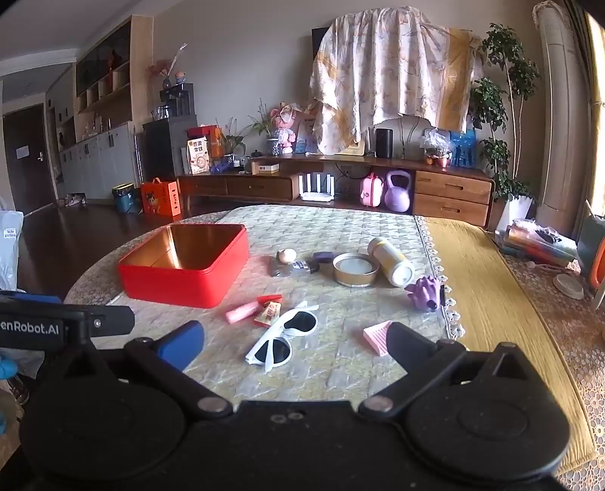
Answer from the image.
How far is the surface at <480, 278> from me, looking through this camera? approximately 0.43 metres
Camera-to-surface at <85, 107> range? approximately 2.73 metres
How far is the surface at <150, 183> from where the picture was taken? approximately 2.37 metres
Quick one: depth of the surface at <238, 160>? approximately 2.30 metres
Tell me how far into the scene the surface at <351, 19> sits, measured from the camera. approximately 1.44 metres
